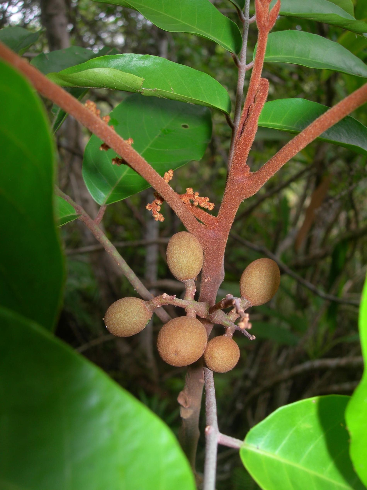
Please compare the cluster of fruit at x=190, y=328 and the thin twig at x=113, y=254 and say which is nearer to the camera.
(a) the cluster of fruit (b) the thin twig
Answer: (a) the cluster of fruit
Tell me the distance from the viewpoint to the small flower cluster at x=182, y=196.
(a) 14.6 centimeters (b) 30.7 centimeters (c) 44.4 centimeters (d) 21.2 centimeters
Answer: (d) 21.2 centimeters
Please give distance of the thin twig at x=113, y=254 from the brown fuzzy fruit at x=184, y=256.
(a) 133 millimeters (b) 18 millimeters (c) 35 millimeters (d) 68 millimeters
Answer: (c) 35 millimeters
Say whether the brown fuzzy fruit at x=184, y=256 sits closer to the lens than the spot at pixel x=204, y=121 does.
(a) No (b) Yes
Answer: (b) Yes
